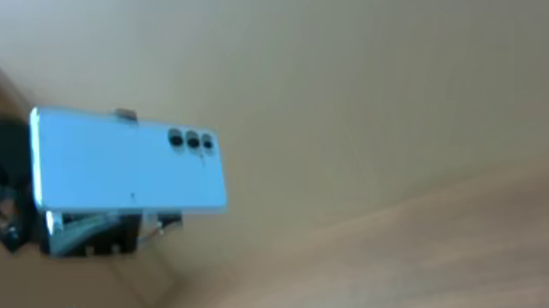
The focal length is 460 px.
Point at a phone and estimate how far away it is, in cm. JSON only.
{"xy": [116, 163], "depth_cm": 31.5}
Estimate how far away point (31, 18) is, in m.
0.872
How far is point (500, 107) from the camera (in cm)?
59.3
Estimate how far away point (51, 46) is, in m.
0.894
